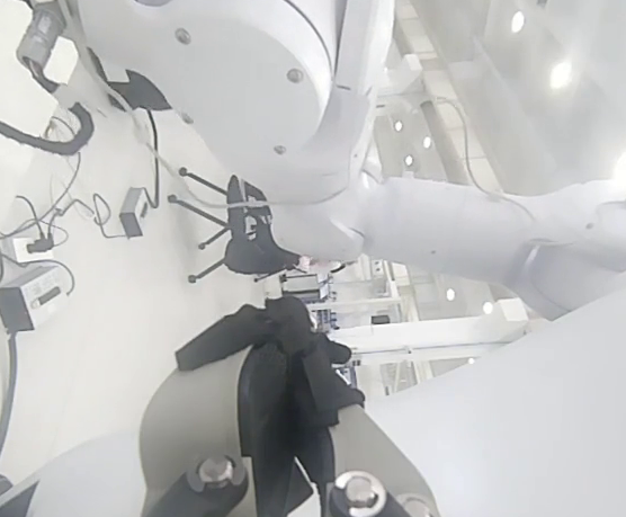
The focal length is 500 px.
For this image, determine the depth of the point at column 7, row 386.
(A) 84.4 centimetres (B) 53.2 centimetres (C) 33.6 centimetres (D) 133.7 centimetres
(D)
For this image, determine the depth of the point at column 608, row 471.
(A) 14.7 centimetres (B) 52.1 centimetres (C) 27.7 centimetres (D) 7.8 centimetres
(C)
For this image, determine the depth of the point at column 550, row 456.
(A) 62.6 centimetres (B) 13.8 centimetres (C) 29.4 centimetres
(C)
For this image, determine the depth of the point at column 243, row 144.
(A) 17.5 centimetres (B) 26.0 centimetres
(B)
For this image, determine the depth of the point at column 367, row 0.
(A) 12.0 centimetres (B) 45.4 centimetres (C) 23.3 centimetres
(C)
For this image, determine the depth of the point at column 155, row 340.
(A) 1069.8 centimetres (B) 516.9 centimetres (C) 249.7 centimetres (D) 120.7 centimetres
(C)
